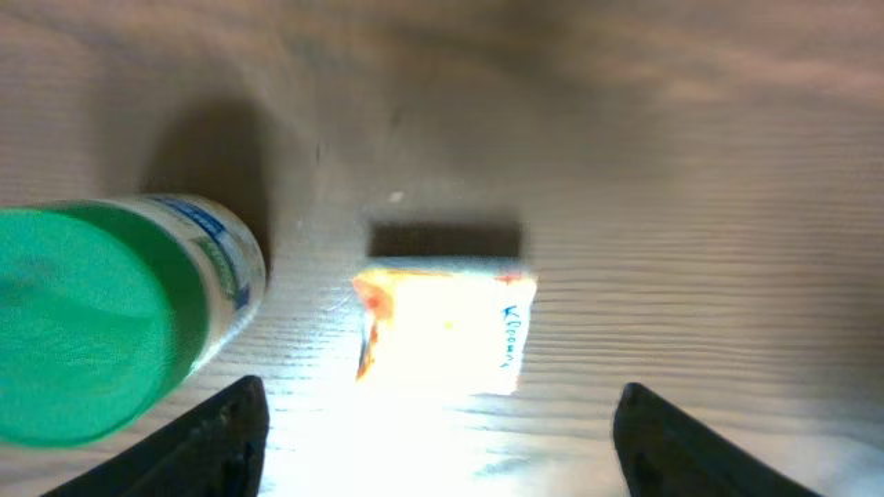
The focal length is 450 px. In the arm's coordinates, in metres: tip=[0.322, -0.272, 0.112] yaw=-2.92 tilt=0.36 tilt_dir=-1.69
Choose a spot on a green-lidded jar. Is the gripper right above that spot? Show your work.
Green-lidded jar: at (133, 274)
Going straight down, the gripper lands at: (419, 317)
Offset right in the picture ≈ -0.076 m
Offset up in the picture ≈ 0.024 m
Picture right, in the arm's axes = (cos(yaw), sin(yaw)) = (cos(-2.92), sin(-2.92)) = (-0.976, -0.220)
Picture up, in the arm's axes = (-sin(yaw), cos(yaw)) = (0.220, -0.976)
Move = offset right × picture right + offset up × picture up = -0.076 × (-0.976, -0.220) + 0.024 × (0.220, -0.976) = (0.079, -0.007) m
Goal = tip + move = (0.322, -0.272) + (0.079, -0.007) = (0.401, -0.279) m
Distance to move = √(0.079² + (-0.007)²) = 0.079 m
Lined up (within 0.02 m)? 0.079 ≥ 0.02, so no
